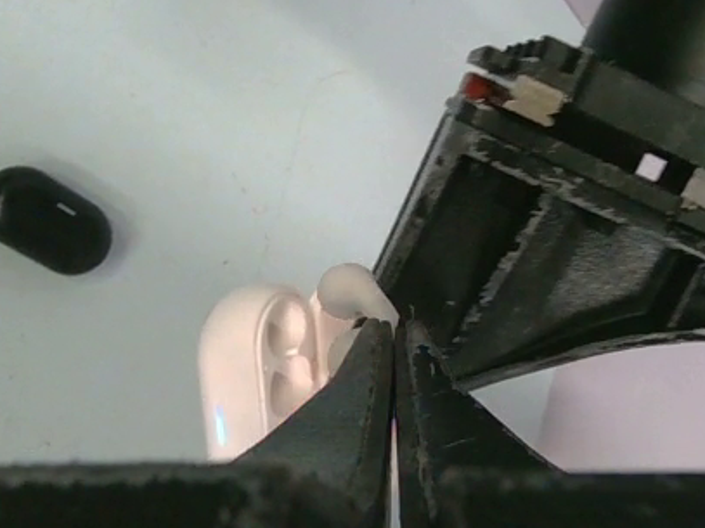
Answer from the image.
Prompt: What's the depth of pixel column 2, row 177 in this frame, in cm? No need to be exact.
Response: 36 centimetres.

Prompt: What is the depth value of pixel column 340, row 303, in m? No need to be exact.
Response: 0.16 metres.

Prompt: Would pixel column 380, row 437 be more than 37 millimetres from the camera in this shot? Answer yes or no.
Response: Yes.

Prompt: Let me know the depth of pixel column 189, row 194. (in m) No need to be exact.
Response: 0.45 metres.

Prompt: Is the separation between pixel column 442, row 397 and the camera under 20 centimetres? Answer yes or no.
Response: Yes.

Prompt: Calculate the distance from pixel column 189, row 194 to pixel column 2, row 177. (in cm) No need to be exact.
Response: 11 centimetres.

